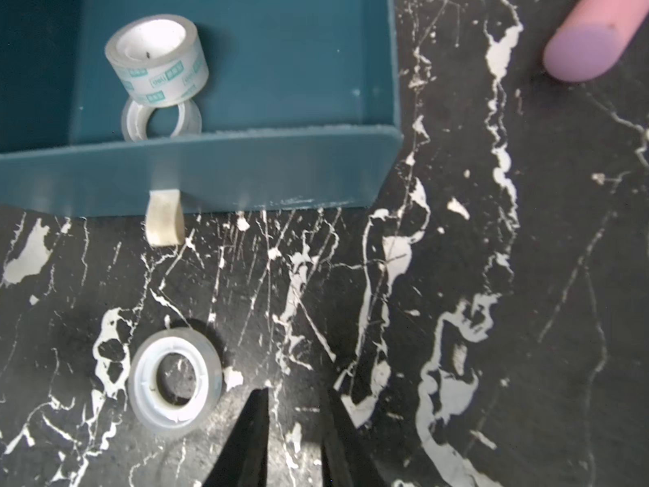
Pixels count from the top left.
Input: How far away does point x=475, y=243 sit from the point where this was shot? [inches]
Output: 5.4 inches
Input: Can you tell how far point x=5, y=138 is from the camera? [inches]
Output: 4.7 inches
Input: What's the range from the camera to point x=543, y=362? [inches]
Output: 5.1 inches
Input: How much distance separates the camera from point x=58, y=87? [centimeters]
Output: 14.6 centimeters
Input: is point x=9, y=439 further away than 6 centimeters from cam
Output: Yes
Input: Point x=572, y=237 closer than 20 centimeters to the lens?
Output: Yes
